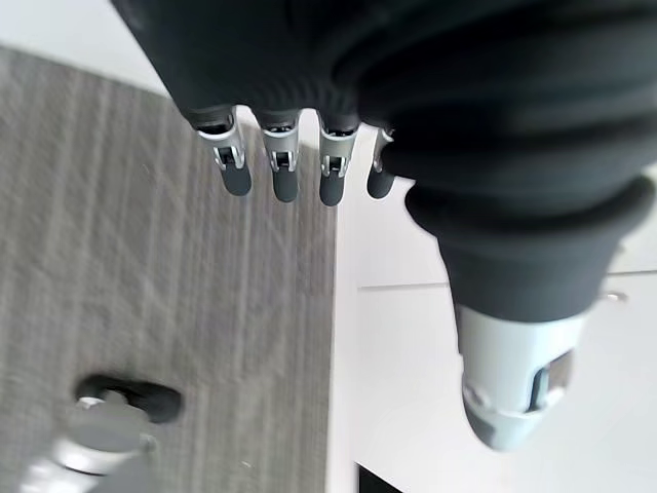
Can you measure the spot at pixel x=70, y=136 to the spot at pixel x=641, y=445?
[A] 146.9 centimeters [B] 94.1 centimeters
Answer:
[B] 94.1 centimeters
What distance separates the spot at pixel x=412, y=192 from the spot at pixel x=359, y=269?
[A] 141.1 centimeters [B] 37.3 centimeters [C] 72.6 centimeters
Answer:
[C] 72.6 centimeters
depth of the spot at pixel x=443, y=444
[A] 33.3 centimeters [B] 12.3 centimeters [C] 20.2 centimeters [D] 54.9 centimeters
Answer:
[D] 54.9 centimeters
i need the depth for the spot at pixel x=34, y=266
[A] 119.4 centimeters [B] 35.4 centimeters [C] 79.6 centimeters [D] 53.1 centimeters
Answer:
[D] 53.1 centimeters
